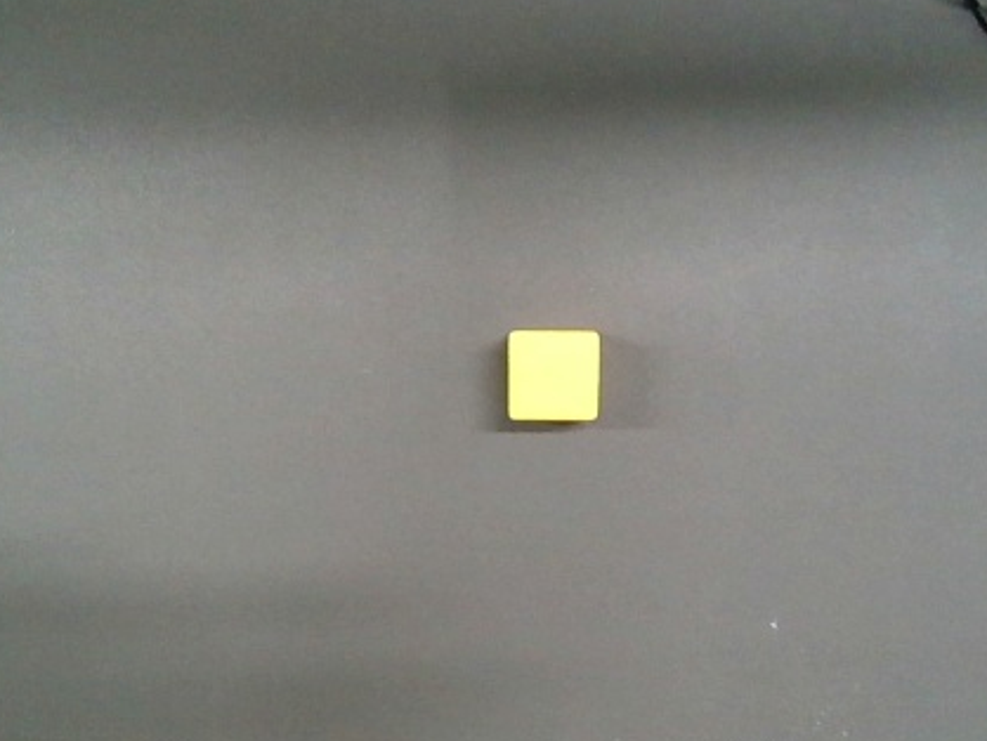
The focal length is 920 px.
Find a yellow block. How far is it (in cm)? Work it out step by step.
Location: (556, 374)
Opposite edges: (506, 376), (600, 376)
Apparent size = 600 - 506 = 94 px
True size ≈ 5.3 cm
Distance from the camera = focal length * true size / apparent size = 920 * 5.3 / 94 = 51.9 cm
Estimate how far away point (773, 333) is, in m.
0.55
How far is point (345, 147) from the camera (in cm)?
54.7
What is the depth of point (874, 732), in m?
0.58
